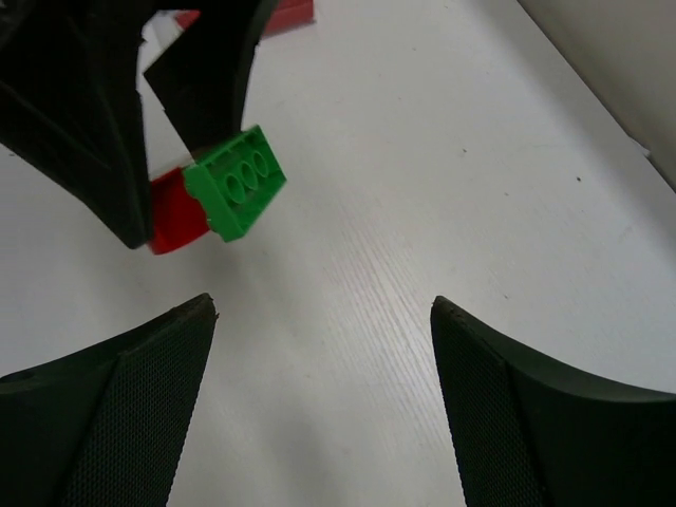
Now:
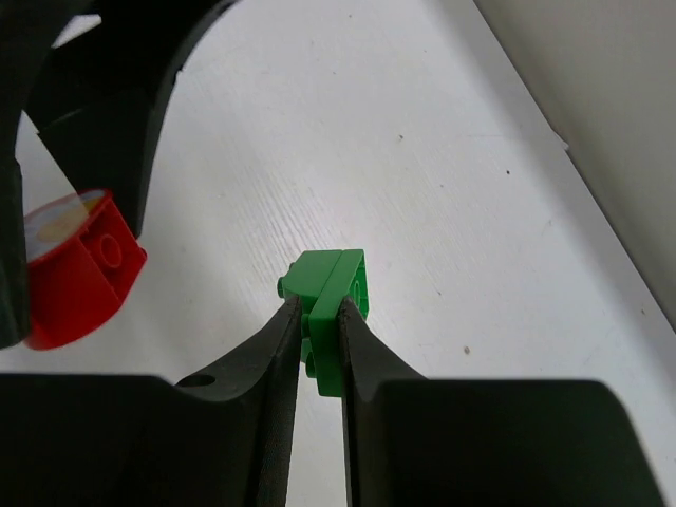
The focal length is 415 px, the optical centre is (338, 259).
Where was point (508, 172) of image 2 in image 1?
[579, 179]
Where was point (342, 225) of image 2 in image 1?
[407, 231]
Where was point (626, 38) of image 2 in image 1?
out of view
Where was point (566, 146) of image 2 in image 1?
[647, 152]
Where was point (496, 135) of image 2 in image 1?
[565, 144]
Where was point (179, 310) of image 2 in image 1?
[258, 304]
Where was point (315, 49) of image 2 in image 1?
[382, 79]
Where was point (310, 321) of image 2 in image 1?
moved
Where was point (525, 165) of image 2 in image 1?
[598, 172]
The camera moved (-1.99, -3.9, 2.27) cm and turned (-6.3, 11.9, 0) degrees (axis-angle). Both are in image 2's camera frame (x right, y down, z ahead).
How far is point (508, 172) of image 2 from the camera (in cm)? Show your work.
Match in image 1: (579, 179)
Lens distortion: small
Without the rotation = (579, 179) rotated by (6.3, -11.9, 0) degrees = (479, 140)
Shift in y = 140 − 172 = -32 px
Pixels from centre = 140 − 259 = -119 px
Depth = (focal length × move down − pixels from centre × move ahead) ÷ shift = (415 × (-3.9) − (-119) × 2.27) ÷ (-32) = (-1618.5 − (-270.13)) ÷ (-32) = -1348.37 ÷ (-32) = 42.1 cm
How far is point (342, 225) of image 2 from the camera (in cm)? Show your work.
Match in image 1: (407, 231)
Lens distortion: small
Without the rotation = (407, 231) rotated by (6.3, -11.9, 0) degrees = (320, 185)
Shift in y = 185 − 225 = -40 px
Pixels from centre = 185 − 259 = -74 px
Depth = (focal length × move down − pixels from centre × move ahead) ÷ shift = (415 × (-3.9) − (-74) × 2.27) ÷ (-40) = (-1618.5 − (-167.98)) ÷ (-40) = -1450.52 ÷ (-40) = 36.3 cm
